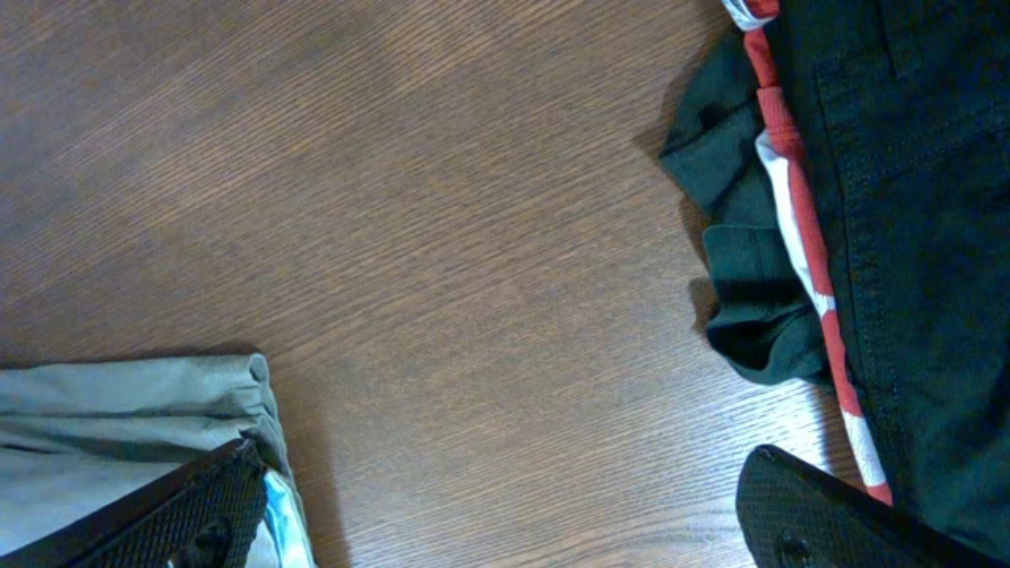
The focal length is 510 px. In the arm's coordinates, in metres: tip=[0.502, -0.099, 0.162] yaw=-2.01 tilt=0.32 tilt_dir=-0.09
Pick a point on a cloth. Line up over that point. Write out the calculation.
Cloth: at (763, 328)
Where the gripper would land: (539, 309)
Gap right in the picture ≈ 0.105 m
Gap up in the picture ≈ -0.005 m
Picture right, in the arm's axes = (cos(yaw), sin(yaw)) = (cos(-2.01), sin(-2.01)) = (-0.425, -0.905)
Picture up, in the arm's axes = (-sin(yaw), cos(yaw)) = (0.905, -0.425)
Move = gap right × picture right + gap up × picture up = 0.105 × (-0.425, -0.905) + (-0.005) × (0.905, -0.425) = (-0.049, -0.093) m
Goal = tip + move = (0.502, -0.099) + (-0.049, -0.093) = (0.453, -0.192) m
Distance to move = √((-0.049)² + (-0.093)²) = 0.105 m
Lined up already (within 0.02 m)? 0.105 ≥ 0.02, so no
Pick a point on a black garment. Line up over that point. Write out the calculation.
Black garment: at (892, 63)
Where the gripper would land: (539, 309)
Gap right in the picture ≈ 0.134 m
Gap up in the picture ≈ 0.106 m
Picture right, in the arm's axes = (cos(yaw), sin(yaw)) = (cos(-2.01), sin(-2.01)) = (-0.425, -0.905)
Picture up, in the arm's axes = (-sin(yaw), cos(yaw)) = (0.905, -0.425)
Move = gap right × picture right + gap up × picture up = 0.134 × (-0.425, -0.905) + 0.106 × (0.905, -0.425) = (0.039, -0.166) m
Goal = tip + move = (0.502, -0.099) + (0.039, -0.166) = (0.541, -0.265) m
Distance to move = √(0.039² + (-0.166)²) = 0.171 m
Lined up already (within 0.02 m)? 0.171 ≥ 0.02, so no
